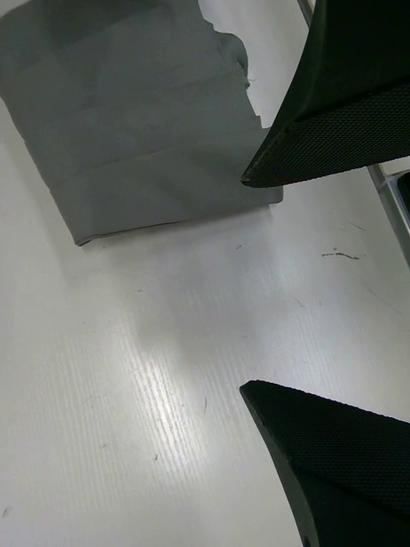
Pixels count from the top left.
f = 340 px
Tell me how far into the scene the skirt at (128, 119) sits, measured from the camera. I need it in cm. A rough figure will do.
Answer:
29
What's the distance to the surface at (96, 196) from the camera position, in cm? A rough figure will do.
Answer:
28
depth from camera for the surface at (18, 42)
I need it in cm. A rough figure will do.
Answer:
28
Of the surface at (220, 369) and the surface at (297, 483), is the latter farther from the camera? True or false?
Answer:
False
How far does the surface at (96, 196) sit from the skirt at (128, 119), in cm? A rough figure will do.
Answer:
7
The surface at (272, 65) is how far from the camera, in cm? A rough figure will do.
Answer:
37
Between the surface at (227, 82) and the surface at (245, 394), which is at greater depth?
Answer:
surface at (227, 82)
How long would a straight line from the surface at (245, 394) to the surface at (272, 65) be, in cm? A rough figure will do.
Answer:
37
